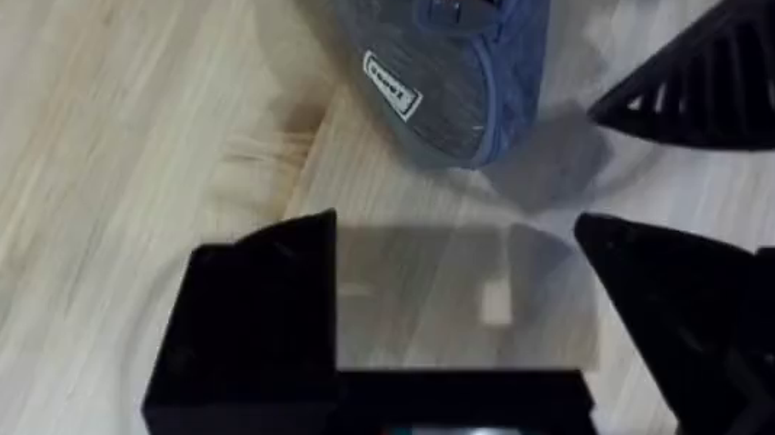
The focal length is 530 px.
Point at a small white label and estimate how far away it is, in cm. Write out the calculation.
Position in the image: (405, 99)
Opposite edges: (363, 65), (416, 110)
Apparent size = sqrt((416 - 363)^2 + (110 - 65)^2) = 70 px
Physical size ≈ 3.7 cm
Depth = focal length * physical size / apparent size = 530 * 3.7 / 70 = 28.0 cm
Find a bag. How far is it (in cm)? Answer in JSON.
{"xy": [450, 47], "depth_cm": 22.5}
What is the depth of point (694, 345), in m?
0.144
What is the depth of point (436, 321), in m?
0.287
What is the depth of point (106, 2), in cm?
32.4
